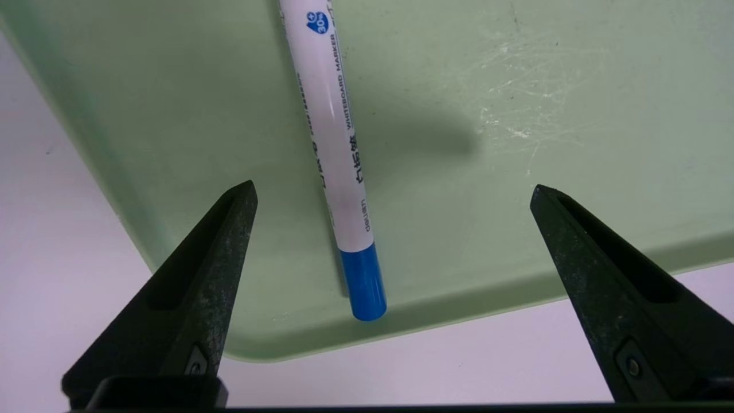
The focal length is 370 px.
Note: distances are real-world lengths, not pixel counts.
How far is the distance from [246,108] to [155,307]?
0.09m

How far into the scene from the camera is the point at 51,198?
151mm

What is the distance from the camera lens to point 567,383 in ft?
0.73

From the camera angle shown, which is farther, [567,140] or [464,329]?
[464,329]

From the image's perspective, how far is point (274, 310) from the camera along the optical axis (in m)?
0.18

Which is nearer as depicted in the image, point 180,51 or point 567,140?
point 180,51

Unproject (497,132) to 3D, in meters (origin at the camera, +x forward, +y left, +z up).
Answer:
(0.148, -0.053, 0.031)

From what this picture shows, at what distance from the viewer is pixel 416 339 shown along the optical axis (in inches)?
7.80

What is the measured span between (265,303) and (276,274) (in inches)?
0.72

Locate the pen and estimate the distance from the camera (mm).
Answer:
(339,144), 131 mm

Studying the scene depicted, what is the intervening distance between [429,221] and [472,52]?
0.07 meters

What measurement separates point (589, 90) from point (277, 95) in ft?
0.40

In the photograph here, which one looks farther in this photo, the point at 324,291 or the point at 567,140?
the point at 324,291

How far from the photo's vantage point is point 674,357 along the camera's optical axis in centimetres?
6.5

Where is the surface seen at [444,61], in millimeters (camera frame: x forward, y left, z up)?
(135, -29, 54)

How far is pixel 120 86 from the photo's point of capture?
5.18 inches

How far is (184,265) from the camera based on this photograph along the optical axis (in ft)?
0.28

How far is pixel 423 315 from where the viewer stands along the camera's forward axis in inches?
7.15
